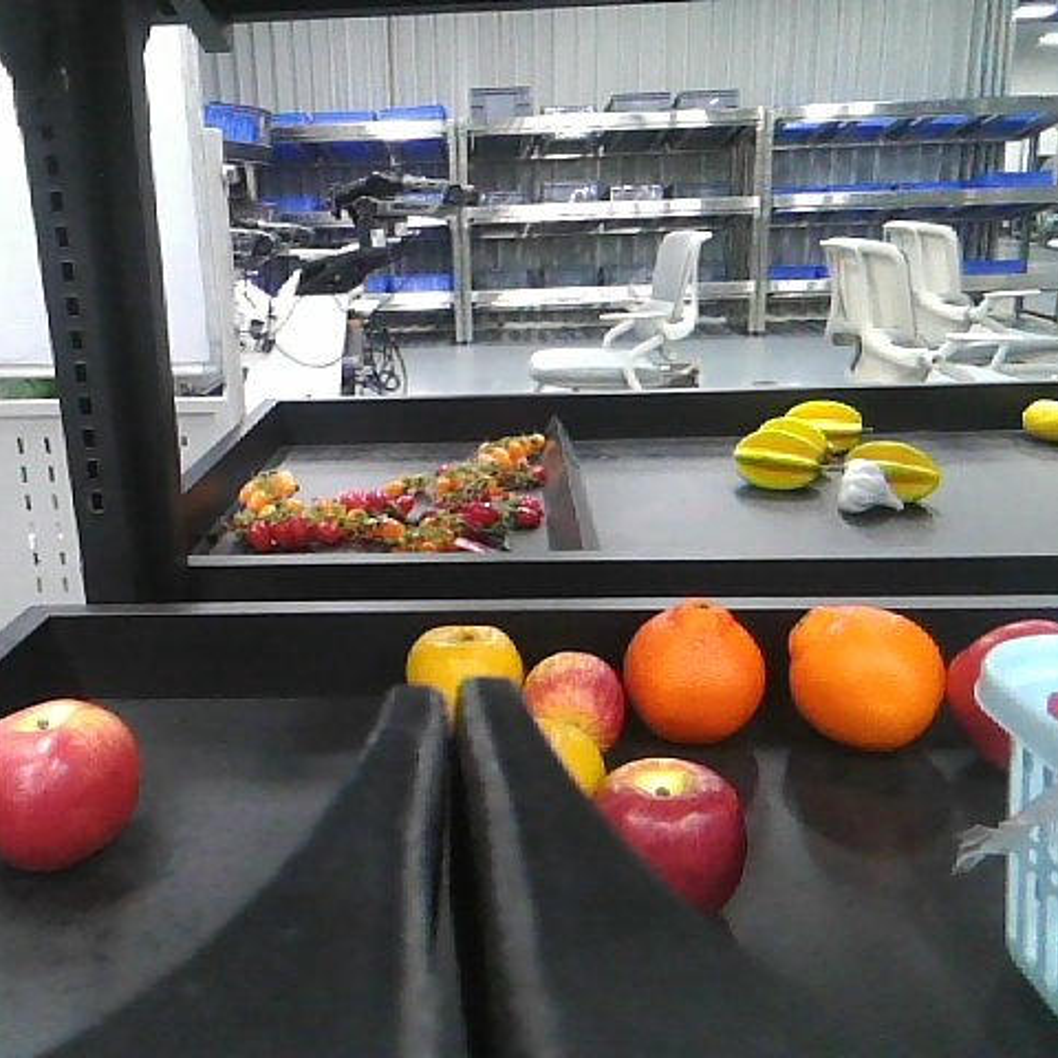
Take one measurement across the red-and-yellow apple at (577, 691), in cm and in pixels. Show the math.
Actual size ~ 6.8 cm
Endpoints: (531, 668), (625, 716)
Size in pixels = sqrt((625 - 531)**2 + (716 - 668)**2) = 106 px
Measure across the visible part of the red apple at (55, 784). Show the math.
Actual size ~ 8.9 cm
Endpoints: (22, 711), (87, 856)
Size in pixels = sqrt((87 - 22)**2 + (856 - 711)**2) = 159 px
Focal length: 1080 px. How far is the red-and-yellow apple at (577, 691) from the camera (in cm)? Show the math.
Distance from the camera = focal length * actual size / size in pixels = 1080 * 6.8 / 106 = 69.3 cm
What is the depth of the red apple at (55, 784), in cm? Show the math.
Distance from the camera = focal length * actual size / size in pixels = 1080 * 8.9 / 159 = 60.5 cm
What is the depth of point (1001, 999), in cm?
49.9
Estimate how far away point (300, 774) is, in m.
0.715
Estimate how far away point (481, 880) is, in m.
0.085
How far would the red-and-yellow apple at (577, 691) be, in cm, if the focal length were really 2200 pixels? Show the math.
Distance from the camera = focal length * actual size / size in pixels = 2200 * 6.8 / 106 = 141.1 cm
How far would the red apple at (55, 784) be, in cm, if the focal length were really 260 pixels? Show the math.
Distance from the camera = focal length * actual size / size in pixels = 260 * 8.9 / 159 = 14.6 cm
